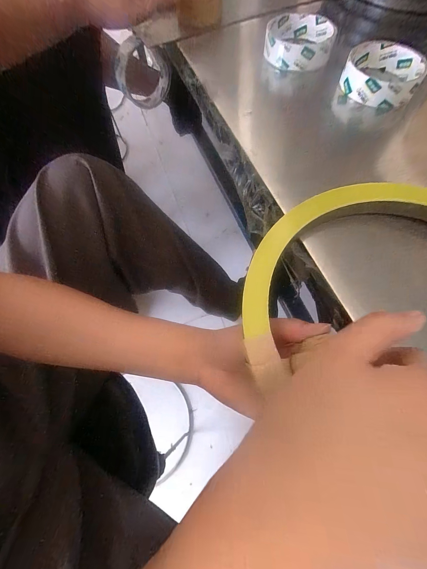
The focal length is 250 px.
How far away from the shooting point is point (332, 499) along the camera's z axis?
0.107m

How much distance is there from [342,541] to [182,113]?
77.1cm

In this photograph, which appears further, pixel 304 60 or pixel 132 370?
pixel 304 60

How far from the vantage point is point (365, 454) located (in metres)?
0.112

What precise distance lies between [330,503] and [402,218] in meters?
0.221

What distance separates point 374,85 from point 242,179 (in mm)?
163

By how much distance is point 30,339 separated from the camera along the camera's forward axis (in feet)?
0.736

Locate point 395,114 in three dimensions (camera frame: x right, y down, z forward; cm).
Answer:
(21.1, -19.7, 28.8)

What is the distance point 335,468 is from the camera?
113 millimetres

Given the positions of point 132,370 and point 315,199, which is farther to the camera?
point 132,370

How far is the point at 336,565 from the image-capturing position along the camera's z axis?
0.095 m

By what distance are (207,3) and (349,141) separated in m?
0.287

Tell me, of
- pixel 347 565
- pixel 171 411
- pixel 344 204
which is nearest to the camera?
pixel 347 565

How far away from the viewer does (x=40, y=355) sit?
22.8 centimetres

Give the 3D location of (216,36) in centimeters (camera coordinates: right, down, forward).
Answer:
(0.5, -43.7, 44.4)

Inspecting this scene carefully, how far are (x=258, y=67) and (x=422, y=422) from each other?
0.446 metres

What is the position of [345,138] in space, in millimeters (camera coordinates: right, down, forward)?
(177, -195, 333)

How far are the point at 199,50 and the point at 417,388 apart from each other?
673 mm

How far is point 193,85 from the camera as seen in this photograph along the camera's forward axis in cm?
37.6

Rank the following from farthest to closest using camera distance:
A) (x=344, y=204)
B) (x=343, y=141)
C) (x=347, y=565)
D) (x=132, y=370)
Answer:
(x=343, y=141), (x=132, y=370), (x=344, y=204), (x=347, y=565)

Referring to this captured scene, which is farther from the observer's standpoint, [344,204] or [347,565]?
[344,204]

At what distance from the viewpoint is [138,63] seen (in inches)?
16.71

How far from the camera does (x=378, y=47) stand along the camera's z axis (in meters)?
0.293
